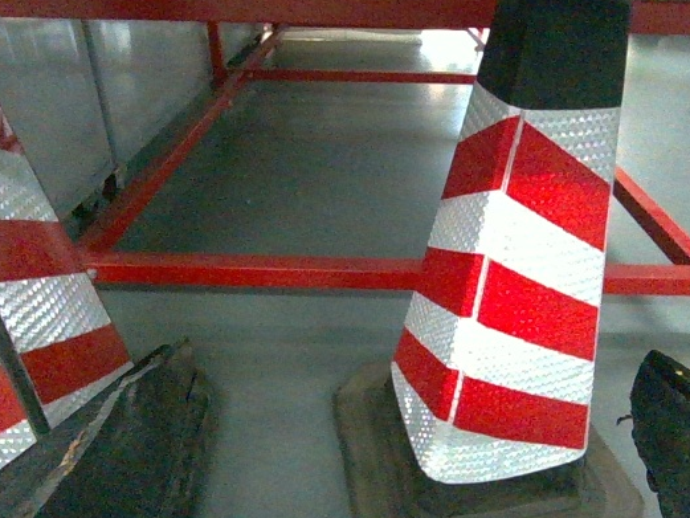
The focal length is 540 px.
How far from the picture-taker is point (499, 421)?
22.33 inches

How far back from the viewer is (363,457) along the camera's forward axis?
717 millimetres

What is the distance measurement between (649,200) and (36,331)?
1.144 meters

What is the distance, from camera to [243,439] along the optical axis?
768 millimetres

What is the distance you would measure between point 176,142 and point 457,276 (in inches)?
43.46

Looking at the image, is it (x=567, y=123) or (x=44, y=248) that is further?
(x=44, y=248)

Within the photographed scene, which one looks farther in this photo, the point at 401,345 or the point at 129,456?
the point at 401,345

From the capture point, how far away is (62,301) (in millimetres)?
555

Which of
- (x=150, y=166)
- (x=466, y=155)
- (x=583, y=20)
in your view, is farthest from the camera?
(x=150, y=166)

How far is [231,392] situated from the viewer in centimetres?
84.4

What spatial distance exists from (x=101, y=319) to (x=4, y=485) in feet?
1.940

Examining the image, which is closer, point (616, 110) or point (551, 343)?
point (616, 110)

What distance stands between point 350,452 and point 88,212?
886 millimetres

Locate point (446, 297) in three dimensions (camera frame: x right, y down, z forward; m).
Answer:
(0.106, 0.040, 0.552)

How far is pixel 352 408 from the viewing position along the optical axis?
78.6cm

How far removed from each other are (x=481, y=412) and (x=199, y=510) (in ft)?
1.244

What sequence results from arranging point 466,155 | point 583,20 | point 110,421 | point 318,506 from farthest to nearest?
point 318,506 → point 466,155 → point 583,20 → point 110,421

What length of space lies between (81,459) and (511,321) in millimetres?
488

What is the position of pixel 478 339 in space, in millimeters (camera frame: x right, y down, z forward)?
(131, 79, 520)

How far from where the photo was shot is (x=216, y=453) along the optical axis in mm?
749

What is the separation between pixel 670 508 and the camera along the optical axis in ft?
0.285

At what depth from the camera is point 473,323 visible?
515 mm

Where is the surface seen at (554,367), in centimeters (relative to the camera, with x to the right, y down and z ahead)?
(21.8, 11.3, 54.9)
